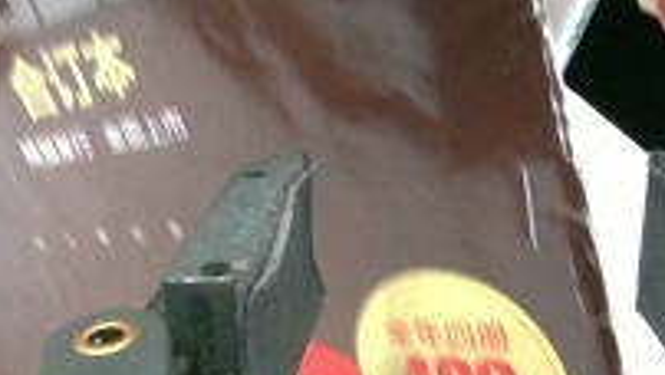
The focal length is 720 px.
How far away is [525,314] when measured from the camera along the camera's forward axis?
0.421ft

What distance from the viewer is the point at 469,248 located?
132 millimetres

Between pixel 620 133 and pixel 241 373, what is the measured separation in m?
0.462

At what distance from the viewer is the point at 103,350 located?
2.68 inches

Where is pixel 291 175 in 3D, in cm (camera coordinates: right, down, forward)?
(-0.5, -0.2, 9.9)

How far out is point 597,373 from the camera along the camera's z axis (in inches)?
4.94

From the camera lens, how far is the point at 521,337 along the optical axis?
0.130 m

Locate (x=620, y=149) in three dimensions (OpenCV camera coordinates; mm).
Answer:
(196, -25, 465)

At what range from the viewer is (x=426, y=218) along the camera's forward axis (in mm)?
135

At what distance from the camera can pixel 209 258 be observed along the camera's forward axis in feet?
0.253

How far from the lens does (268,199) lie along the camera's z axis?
0.092 meters
